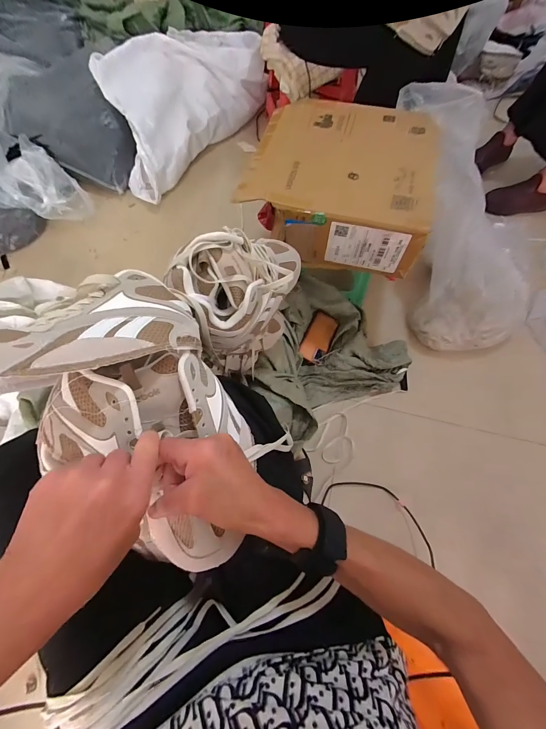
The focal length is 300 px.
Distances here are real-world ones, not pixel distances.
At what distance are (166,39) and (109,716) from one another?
1.628 metres

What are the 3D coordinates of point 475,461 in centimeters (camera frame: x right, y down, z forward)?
(49.9, 24.0, 74.5)

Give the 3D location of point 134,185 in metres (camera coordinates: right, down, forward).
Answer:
(-0.491, -0.635, 1.072)

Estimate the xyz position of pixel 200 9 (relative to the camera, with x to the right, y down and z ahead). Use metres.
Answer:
(-0.320, -1.562, 1.332)

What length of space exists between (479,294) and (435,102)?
0.456 metres

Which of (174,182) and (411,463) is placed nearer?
(411,463)

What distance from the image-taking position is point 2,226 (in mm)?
963

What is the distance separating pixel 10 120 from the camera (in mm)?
1020

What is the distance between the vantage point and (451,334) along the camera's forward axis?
830 mm

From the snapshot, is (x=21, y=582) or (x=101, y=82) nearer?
(x=21, y=582)

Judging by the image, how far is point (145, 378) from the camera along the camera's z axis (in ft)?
0.927

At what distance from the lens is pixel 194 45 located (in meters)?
1.065

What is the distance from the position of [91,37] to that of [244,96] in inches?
30.63

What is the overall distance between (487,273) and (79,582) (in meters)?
0.917

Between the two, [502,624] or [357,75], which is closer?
[502,624]

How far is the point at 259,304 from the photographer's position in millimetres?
428

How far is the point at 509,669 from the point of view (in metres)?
0.212

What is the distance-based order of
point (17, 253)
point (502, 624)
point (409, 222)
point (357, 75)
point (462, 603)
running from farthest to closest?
1. point (357, 75)
2. point (17, 253)
3. point (502, 624)
4. point (409, 222)
5. point (462, 603)

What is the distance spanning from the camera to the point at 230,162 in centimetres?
115.7

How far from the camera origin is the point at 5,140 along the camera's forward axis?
3.358ft

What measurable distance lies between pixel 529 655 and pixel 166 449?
91.6cm

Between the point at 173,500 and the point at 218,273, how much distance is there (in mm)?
265

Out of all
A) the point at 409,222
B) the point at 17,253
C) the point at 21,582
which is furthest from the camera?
the point at 17,253
